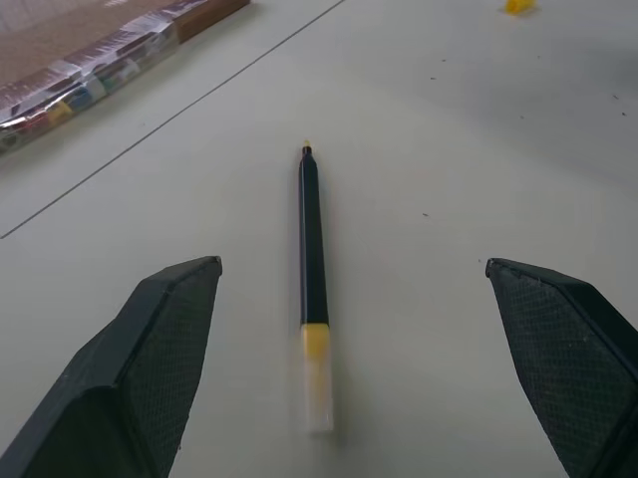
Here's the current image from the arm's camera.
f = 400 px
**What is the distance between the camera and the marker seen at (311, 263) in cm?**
Somewhere near 16.3cm.

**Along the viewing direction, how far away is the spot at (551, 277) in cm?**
Somewhere near 8.2cm.

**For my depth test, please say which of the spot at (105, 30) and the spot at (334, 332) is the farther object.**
The spot at (105, 30) is further.

